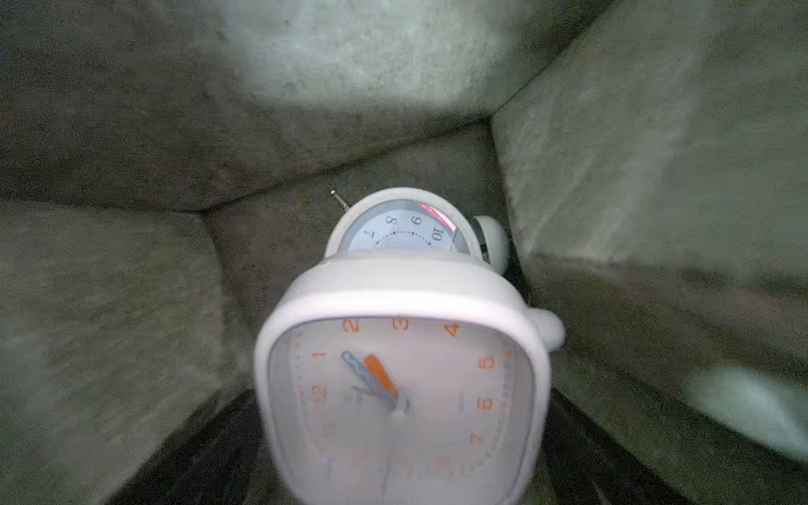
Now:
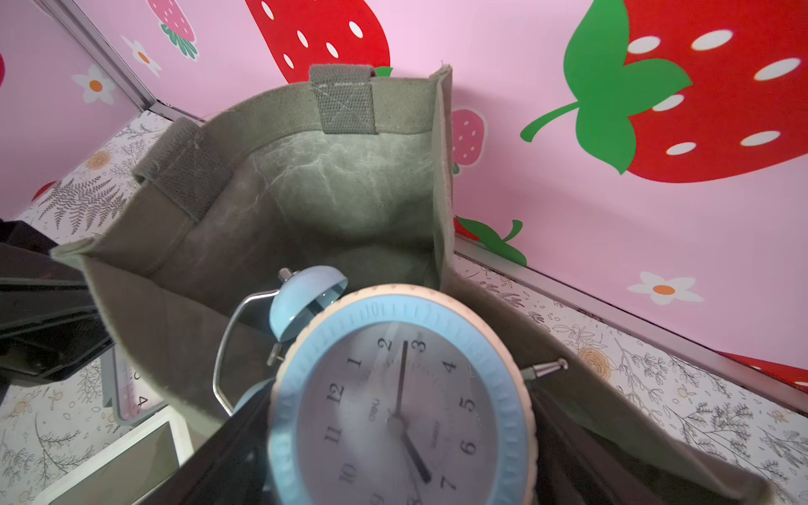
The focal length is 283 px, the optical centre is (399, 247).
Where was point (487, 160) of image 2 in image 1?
out of view
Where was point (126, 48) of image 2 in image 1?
out of view
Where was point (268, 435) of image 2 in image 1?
moved
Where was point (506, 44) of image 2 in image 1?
out of view
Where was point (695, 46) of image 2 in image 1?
out of view
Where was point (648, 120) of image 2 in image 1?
out of view
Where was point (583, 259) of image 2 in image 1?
out of view
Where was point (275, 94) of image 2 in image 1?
out of view
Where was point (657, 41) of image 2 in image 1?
out of view
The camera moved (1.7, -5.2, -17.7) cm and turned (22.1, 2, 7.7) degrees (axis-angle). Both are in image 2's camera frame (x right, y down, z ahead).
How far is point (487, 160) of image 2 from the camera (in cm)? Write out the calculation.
In image 1: out of view, so can't triangulate
Depth: about 30.3 cm
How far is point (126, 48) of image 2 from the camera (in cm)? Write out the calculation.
In image 1: out of view, so can't triangulate
Depth: about 48.4 cm
